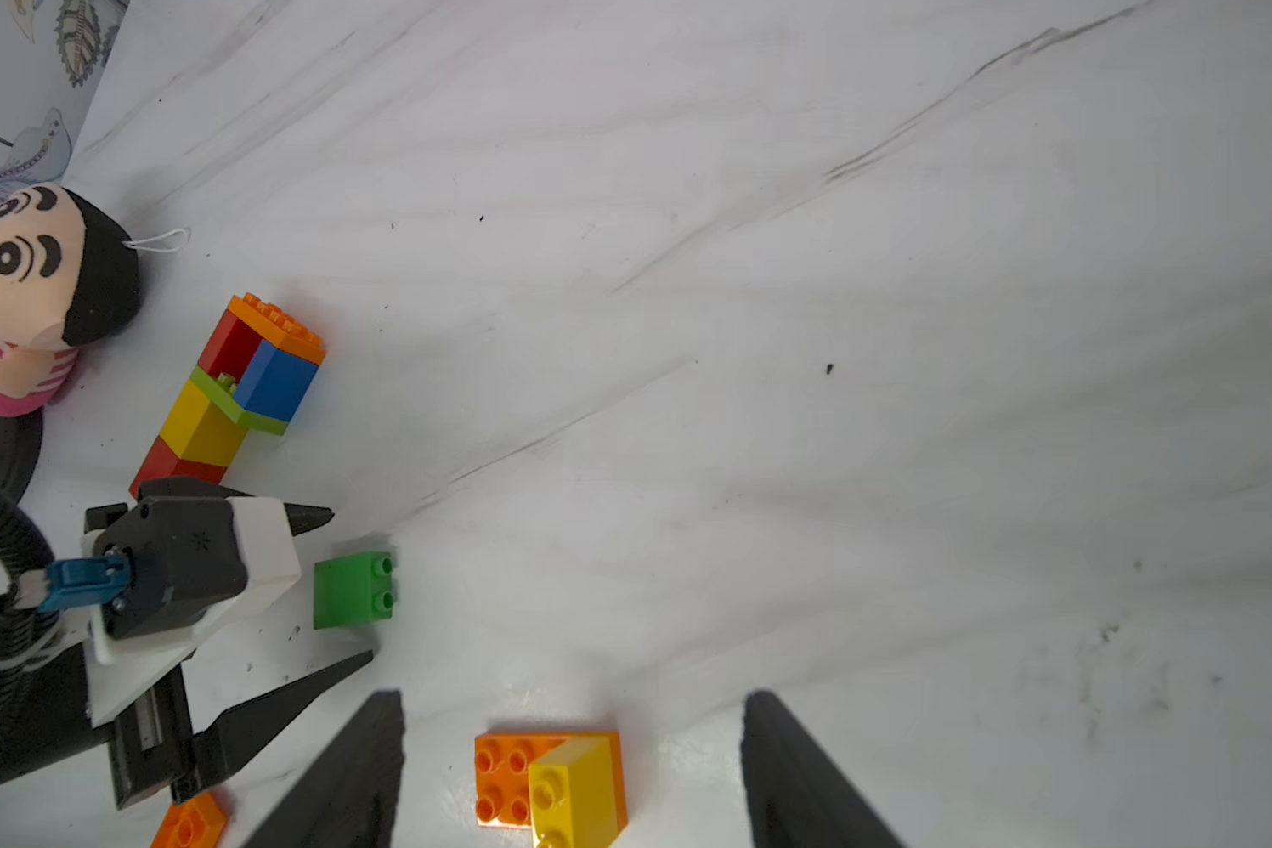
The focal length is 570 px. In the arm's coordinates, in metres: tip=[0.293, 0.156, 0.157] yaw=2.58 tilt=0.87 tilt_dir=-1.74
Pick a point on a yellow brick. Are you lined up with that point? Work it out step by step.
Yellow brick: pixel (569, 777)
Where the gripper would land if it went straight down: (730, 667)
Gap right in the picture: about -0.046 m
Gap up in the picture: about -0.030 m
Picture right, in the arm's axes = (cos(yaw), sin(yaw)) = (cos(2.58), sin(2.58)) = (-0.846, 0.533)
Picture up, in the arm's axes = (-sin(yaw), cos(yaw)) = (-0.533, -0.846)
Move = gap right * picture right + gap up * picture up = -0.046 * (-0.846, 0.533) + (-0.030) * (-0.533, -0.846) = (0.055, 0.001) m
Target = tip + move = (0.293, 0.156) + (0.055, 0.001) = (0.348, 0.157) m
Length of the move = sqrt(0.055^2 + 0.001^2) = 0.055 m
Lined up (within 0.02 m)? 0.055 >= 0.02, so no
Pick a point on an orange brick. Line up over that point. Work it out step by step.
Orange brick: pixel (189, 829)
Where the gripper would land if it went straight down: (730, 667)
Gap right in the picture: about -0.284 m
Gap up in the picture: about -0.084 m
Picture right, in the arm's axes = (cos(yaw), sin(yaw)) = (cos(2.58), sin(2.58)) = (-0.846, 0.533)
Picture up, in the arm's axes = (-sin(yaw), cos(yaw)) = (-0.533, -0.846)
Move = gap right * picture right + gap up * picture up = -0.284 * (-0.846, 0.533) + (-0.084) * (-0.533, -0.846) = (0.285, -0.080) m
Target = tip + move = (0.293, 0.156) + (0.285, -0.080) = (0.578, 0.076) m
Length of the move = sqrt(0.285^2 + (-0.080)^2) = 0.296 m
Lined up before the move (within 0.02 m)? 0.296 >= 0.02, so no
